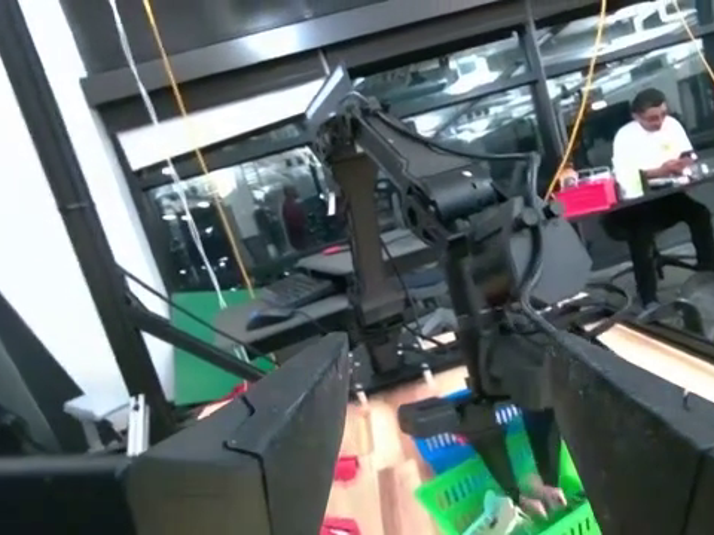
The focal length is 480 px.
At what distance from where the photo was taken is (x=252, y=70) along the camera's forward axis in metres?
3.327

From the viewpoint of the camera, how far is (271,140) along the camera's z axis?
3.630 meters

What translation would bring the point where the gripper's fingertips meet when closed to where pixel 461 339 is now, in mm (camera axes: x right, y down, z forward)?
(64, 40, 282)

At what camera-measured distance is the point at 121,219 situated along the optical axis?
3.368 m

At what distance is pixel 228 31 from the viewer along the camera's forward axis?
318.3 centimetres

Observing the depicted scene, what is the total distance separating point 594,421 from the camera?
80 mm

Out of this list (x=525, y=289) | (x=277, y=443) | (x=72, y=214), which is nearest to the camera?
(x=277, y=443)

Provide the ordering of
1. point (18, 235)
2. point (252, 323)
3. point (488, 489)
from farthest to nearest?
point (18, 235)
point (252, 323)
point (488, 489)

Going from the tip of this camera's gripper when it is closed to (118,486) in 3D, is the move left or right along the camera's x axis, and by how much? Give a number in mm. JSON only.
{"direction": "left", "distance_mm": 40}

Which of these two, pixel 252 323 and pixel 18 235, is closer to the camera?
pixel 252 323

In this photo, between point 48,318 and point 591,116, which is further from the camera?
point 591,116

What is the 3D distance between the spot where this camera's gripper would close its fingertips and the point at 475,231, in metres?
0.259

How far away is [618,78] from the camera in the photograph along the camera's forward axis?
344.6 centimetres

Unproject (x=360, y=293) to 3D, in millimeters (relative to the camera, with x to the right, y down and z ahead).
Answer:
(8, 39, 730)

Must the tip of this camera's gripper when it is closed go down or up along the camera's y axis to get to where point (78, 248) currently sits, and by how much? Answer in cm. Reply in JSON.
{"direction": "up", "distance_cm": 4.5}

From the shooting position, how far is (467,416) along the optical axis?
35.7 centimetres

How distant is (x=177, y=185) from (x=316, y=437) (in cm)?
383.8

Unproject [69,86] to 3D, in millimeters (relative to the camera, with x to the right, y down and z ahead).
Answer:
(-1758, -1113, 3155)

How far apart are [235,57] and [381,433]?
3.093 metres

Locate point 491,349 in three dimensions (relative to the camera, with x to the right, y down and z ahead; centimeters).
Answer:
(10.2, 6.2, 35.5)

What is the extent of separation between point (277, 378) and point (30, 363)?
3.585 m

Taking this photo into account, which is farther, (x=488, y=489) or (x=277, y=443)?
(x=488, y=489)

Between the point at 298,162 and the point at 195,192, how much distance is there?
0.774 meters

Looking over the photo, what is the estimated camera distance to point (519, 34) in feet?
11.124

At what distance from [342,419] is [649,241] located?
10.744 feet

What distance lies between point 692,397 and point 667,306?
691 mm

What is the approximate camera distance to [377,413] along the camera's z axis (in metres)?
0.687
